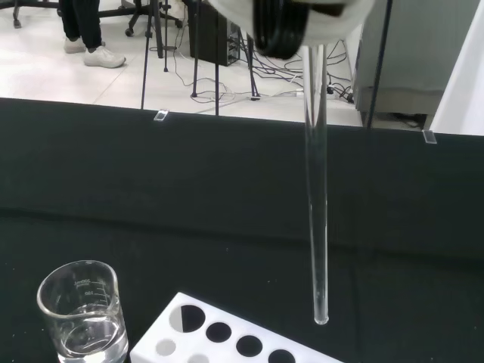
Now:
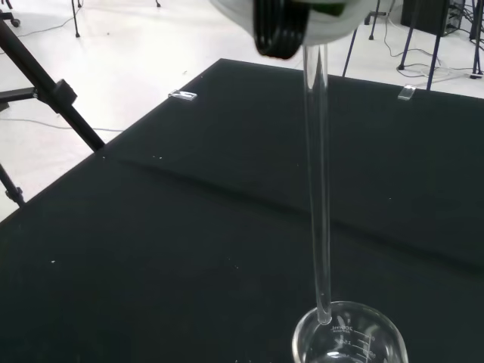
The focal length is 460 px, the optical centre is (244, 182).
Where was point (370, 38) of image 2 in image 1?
[165, 70]
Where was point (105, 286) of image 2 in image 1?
out of view
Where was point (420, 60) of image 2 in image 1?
[209, 87]
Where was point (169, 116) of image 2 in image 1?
out of view
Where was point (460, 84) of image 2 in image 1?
[244, 106]
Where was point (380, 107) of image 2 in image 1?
[140, 128]
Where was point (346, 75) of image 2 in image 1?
[145, 105]
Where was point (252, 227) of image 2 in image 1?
[27, 236]
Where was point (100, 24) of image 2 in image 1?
out of view
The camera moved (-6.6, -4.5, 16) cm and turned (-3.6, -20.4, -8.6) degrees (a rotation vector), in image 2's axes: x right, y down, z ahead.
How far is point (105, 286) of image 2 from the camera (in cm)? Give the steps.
In image 1: out of view, so can't triangulate
Estimated depth ≈ 45.3 cm
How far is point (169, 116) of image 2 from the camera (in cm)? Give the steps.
In image 1: out of view, so can't triangulate
Estimated depth ≈ 70.3 cm
